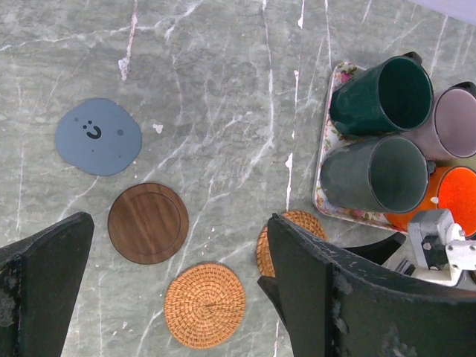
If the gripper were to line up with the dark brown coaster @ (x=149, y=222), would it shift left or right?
Left.
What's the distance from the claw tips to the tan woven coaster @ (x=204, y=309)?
Around 0.26 meters.
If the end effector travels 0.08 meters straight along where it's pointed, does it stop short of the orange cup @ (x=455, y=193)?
Yes.
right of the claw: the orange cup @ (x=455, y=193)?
Yes.
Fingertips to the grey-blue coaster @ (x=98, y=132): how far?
Around 0.23 meters.
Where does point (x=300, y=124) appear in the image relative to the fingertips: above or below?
Above.
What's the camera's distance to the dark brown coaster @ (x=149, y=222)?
Around 0.36 meters.
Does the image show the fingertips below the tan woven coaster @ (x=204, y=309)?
No.
